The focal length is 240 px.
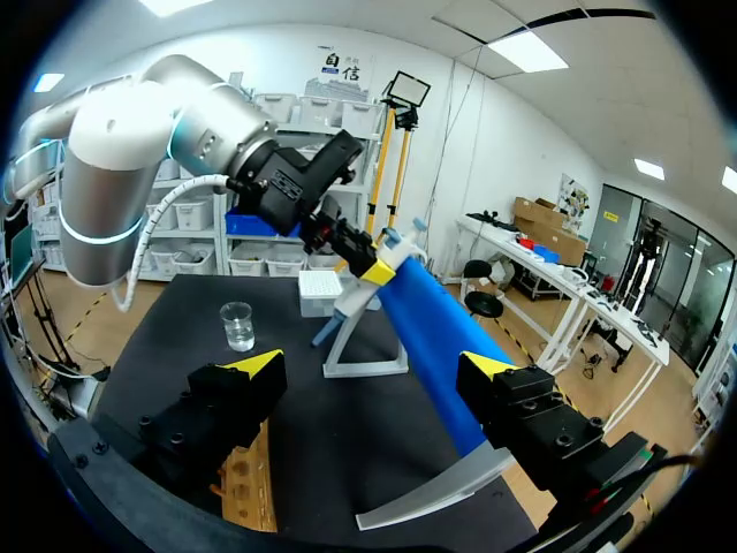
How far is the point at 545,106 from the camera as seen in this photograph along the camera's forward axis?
6.997 feet

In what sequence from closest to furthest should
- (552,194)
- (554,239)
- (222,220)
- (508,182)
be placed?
1. (222,220)
2. (554,239)
3. (508,182)
4. (552,194)

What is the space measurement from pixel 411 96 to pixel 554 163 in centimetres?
298.4

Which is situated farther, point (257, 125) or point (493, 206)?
point (493, 206)

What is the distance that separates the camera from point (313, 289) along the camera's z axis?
57.2 centimetres

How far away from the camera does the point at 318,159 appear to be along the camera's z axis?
191 mm

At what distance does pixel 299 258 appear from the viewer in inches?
78.53

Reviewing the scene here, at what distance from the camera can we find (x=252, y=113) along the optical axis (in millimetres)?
169

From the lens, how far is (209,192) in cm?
185.4

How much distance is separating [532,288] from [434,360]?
3.166 m

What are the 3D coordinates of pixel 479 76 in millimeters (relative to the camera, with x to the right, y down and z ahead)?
(1264, -2287, 2011)

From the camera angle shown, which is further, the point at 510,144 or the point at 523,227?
the point at 523,227

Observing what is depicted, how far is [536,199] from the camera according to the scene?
293.9cm

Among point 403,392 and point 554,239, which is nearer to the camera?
point 403,392

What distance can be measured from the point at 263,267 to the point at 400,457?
1828 millimetres

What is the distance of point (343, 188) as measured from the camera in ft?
5.575

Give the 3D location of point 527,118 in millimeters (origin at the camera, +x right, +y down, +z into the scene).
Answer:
(2127, -2072, 2362)

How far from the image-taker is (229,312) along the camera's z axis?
0.412 meters

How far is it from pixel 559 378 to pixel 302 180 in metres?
2.206

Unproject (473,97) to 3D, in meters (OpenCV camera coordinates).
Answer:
(1.162, -1.982, 2.124)

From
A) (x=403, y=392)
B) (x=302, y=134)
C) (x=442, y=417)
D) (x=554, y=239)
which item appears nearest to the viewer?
(x=442, y=417)

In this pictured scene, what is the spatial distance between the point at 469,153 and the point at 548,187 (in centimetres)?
172.1

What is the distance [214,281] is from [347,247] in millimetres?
611
